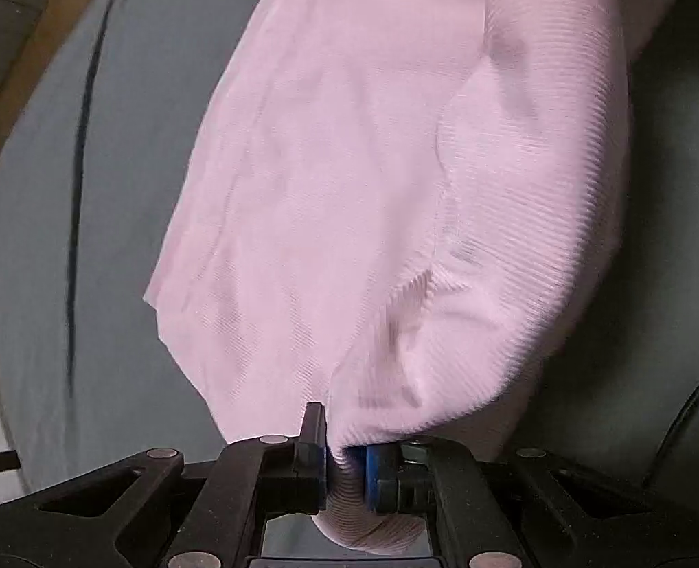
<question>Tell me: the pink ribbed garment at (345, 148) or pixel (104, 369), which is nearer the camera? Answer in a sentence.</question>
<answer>The pink ribbed garment at (345, 148) is the nearer one.</answer>
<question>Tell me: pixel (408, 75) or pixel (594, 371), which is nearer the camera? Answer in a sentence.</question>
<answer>Pixel (594, 371) is the nearer one.</answer>
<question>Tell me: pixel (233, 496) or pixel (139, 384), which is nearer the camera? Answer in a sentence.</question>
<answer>Pixel (233, 496) is the nearer one.</answer>
